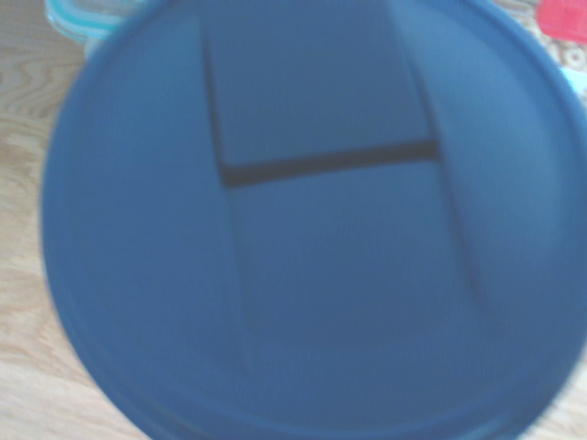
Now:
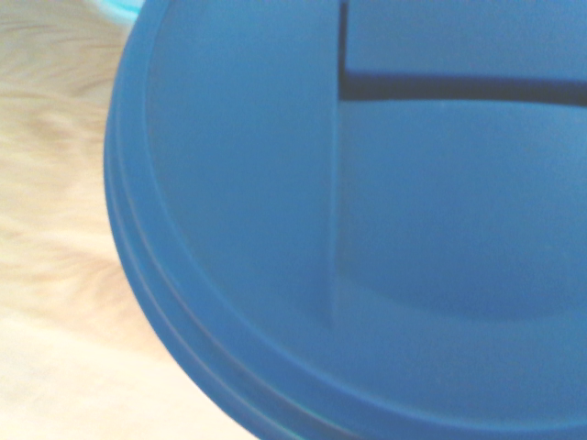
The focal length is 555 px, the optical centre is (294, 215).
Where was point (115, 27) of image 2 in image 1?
[77, 45]
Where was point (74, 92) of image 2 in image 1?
[37, 114]
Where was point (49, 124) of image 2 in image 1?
[12, 148]
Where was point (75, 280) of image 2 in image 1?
[37, 311]
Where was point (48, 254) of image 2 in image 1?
[8, 284]
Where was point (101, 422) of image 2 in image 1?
out of view
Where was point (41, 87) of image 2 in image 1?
[4, 110]
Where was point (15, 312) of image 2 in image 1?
out of view
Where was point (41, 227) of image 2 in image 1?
[2, 256]
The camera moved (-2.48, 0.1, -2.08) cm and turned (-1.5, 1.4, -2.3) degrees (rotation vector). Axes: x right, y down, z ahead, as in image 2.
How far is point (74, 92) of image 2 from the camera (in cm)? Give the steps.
Match in image 1: (37, 114)
Lens distortion: small
Corrected for the turn = (37, 114) rotated by (1.5, -1.4, 2.3) degrees = (24, 87)
Parallax in x = 24 − 74 = -50 px
Pixels from centre = 24 − 294 = -270 px
Depth = (focal length × move right − pixels from centre × move ahead) / parallax = (555 × (-2.48) − (-270) × (-2.08)) / (-50) = (-1376.4 − 561.6) / (-50) = -1938 / (-50) = 38.8 cm
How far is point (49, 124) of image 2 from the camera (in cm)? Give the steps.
Match in image 1: (12, 148)
Lens distortion: small
Corrected for the turn = (12, 148) rotated by (1.5, -1.4, 2.3) degrees = (-3, 121)
Parallax in x = -3 − 49 = -52 px
Pixels from centre = -3 − 294 = -297 px
Depth = (focal length × move right − pixels from centre × move ahead) / parallax = (555 × (-2.48) − (-297) × (-2.08)) / (-52) = (-1376.4 − 617.76) / (-52) = -1994.16 / (-52) = 38.3 cm
